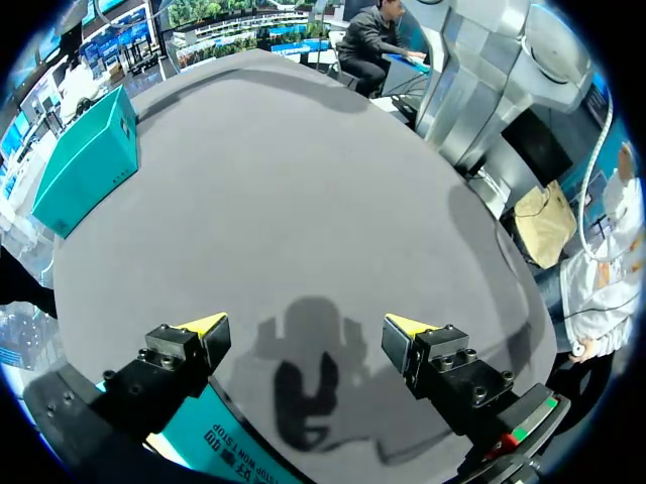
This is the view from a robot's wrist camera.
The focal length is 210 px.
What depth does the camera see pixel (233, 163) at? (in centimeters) 34.9 centimeters
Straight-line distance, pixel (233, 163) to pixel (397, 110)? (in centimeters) 91.3 centimeters
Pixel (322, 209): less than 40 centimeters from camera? Yes
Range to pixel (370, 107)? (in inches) 18.5 inches
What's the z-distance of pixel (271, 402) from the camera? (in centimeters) 20.6 centimeters
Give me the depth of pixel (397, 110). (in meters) 0.865 meters
